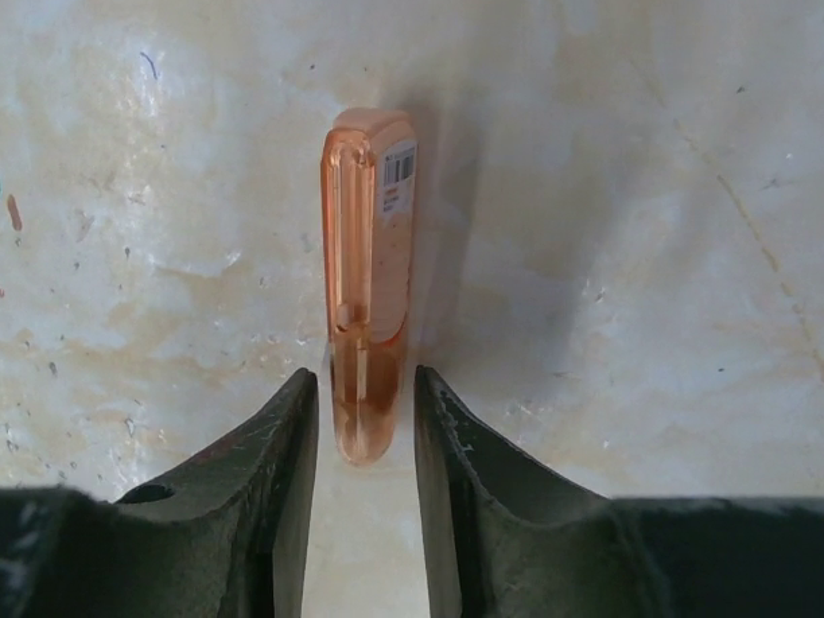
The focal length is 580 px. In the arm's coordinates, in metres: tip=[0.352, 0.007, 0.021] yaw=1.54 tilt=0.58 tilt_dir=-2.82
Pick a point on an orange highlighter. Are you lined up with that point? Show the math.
Orange highlighter: at (368, 163)
Going straight down, the gripper lands at: (367, 379)
Error right in the picture ≈ 0.004 m
Error up in the picture ≈ 0.056 m
Picture right, in the arm's axes = (cos(yaw), sin(yaw)) = (cos(1.54), sin(1.54)) = (0.031, 1.000)
Picture up, in the arm's axes = (-sin(yaw), cos(yaw)) = (-1.000, 0.031)
Move = error right * picture right + error up * picture up = 0.004 * (0.031, 1.000) + 0.056 * (-1.000, 0.031) = (-0.056, 0.006) m
Goal = tip + move = (0.352, 0.007) + (-0.056, 0.006) = (0.296, 0.013) m
Distance to move = sqrt((-0.056)^2 + 0.006^2) = 0.056 m
Lined up (within 0.02 m)? 0.056 >= 0.02, so no
